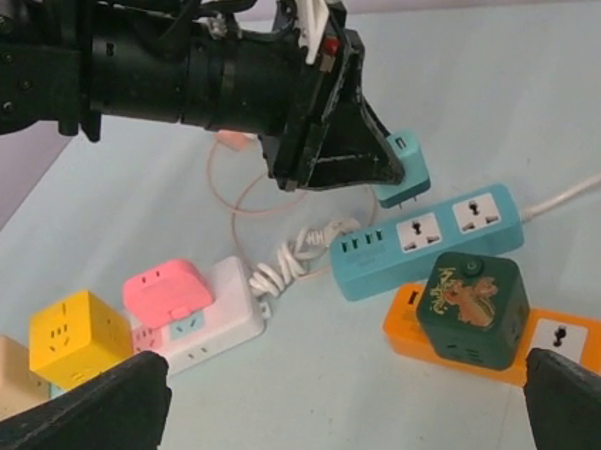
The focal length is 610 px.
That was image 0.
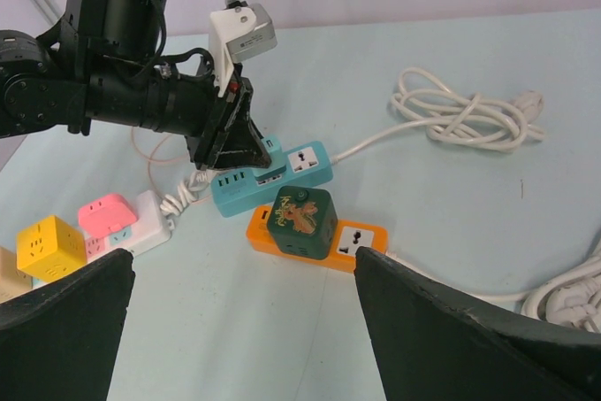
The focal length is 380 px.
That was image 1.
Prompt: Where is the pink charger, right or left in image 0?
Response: left

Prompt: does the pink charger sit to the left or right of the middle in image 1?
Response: left

